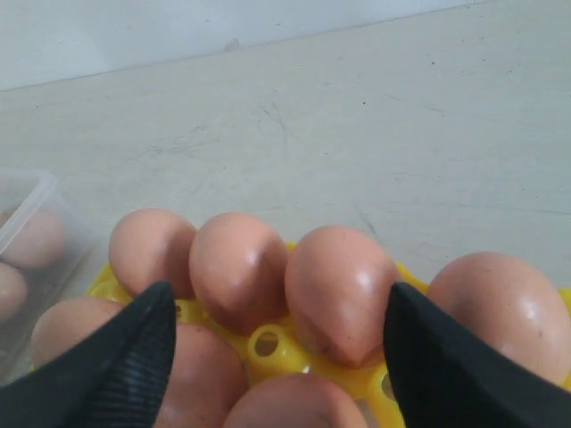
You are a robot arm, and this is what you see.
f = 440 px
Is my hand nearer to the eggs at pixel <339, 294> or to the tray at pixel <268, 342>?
the eggs
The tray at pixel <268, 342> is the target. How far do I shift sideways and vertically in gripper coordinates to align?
0.5 cm to the left, 3.7 cm down
